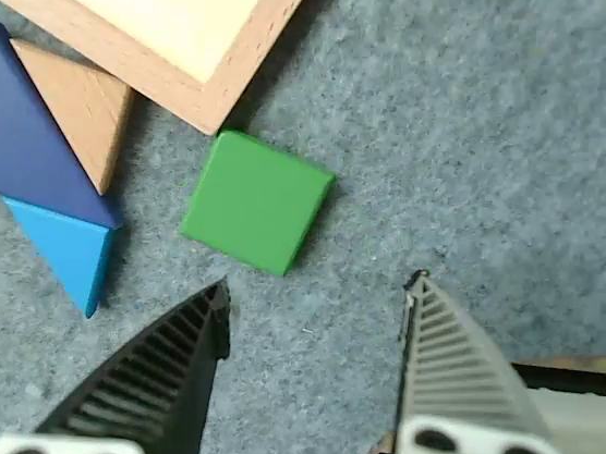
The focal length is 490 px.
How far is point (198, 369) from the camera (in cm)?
10.4
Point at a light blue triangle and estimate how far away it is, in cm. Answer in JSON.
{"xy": [72, 249], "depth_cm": 15.3}
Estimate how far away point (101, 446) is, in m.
0.073
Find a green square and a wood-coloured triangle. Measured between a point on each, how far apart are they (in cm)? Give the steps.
Green square: pixel (257, 200), depth ~ 14.2 cm
Wood-coloured triangle: pixel (77, 108), depth ~ 13.8 cm
Difference in the image plane ~ 5.6 cm
Depth difference = 14.2 - 13.8 = 0.4 cm
Straight-line distance = sqrt(difference in the image plane**2 + depth difference**2) = sqrt(5.6**2 + 0.4**2) = 5.6 cm
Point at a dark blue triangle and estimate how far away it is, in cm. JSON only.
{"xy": [23, 146], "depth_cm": 14.2}
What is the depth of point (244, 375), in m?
0.177
